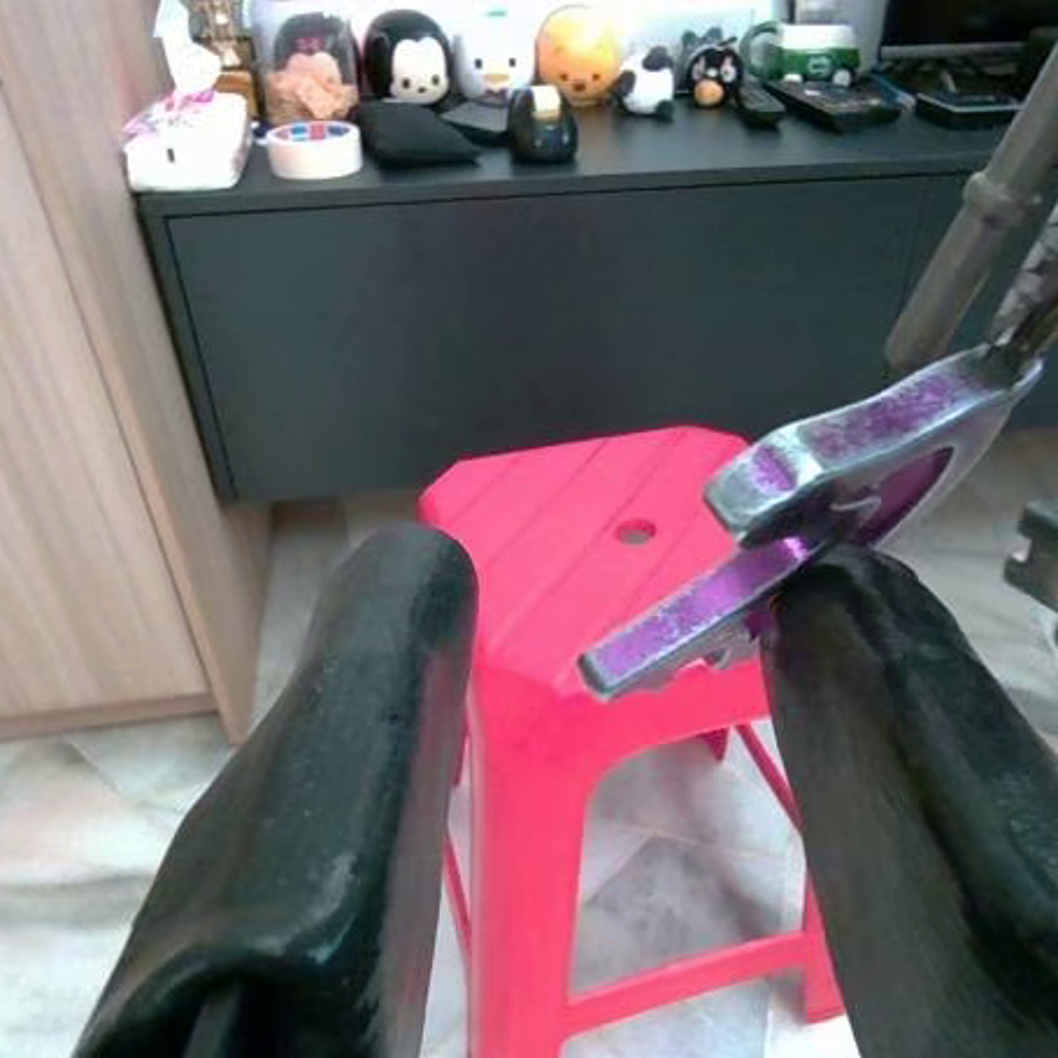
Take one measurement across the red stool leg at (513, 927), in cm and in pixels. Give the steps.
True size ~ 7.1 cm
Edge pixels: (472, 927), (572, 929)
Size in pixels = sqrt((572 - 472)**2 + (929 - 927)**2) = 100 px
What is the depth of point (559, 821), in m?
0.592
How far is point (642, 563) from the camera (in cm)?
62.1
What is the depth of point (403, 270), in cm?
94.3
